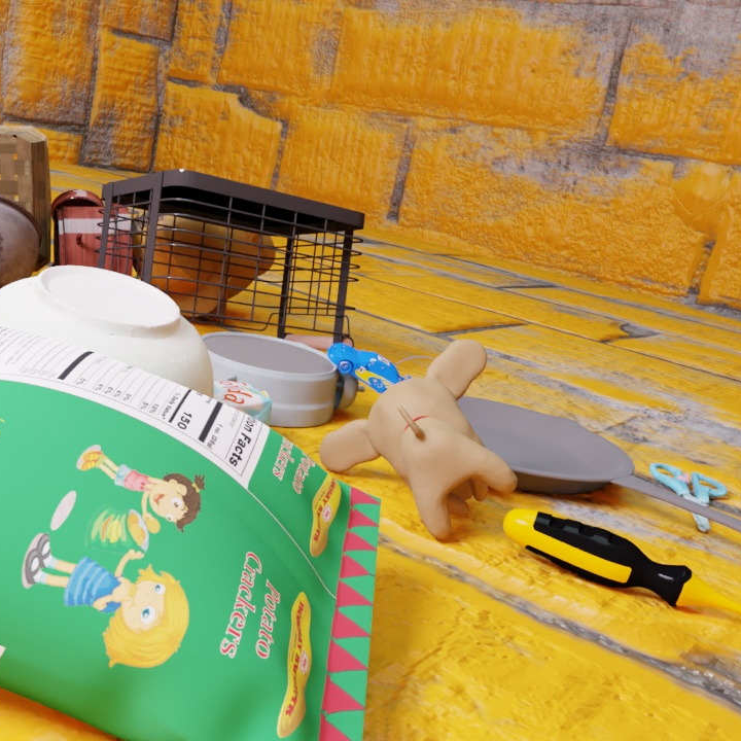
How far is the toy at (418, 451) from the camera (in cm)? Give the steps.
Endpoints: (322, 464), (484, 347)
Physical size ≈ 12.6 cm
Apparent size = √((484 - 322)² + (464 - 347)²) = 200 px
Focal length ≈ 940 px
Depth = focal length × physical size / apparent size = 940 × 12.6 / 200 = 59.2 cm
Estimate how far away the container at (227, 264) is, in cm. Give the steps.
Endpoints: (100, 226), (350, 276)
Physical size ≈ 23.7 cm
Apparent size = √((350 - 100)² + (276 - 226)²) = 255 px
Depth = focal length × physical size / apparent size = 940 × 23.7 / 255 = 87.4 cm
